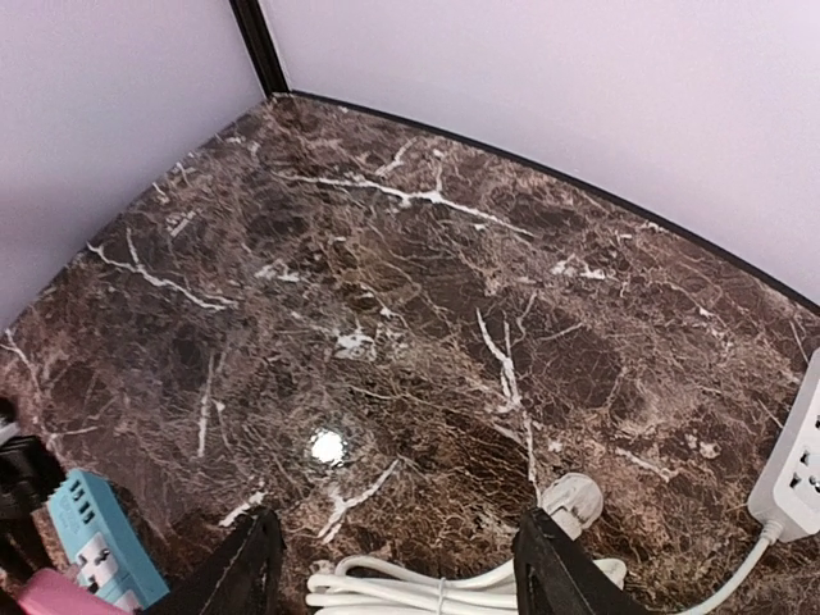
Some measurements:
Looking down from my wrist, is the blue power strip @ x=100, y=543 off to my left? Yep.
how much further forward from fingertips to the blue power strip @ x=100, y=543 ~6.9 cm.
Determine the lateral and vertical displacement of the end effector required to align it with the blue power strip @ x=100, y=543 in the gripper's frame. Left by 20.5 cm and down by 15.4 cm.
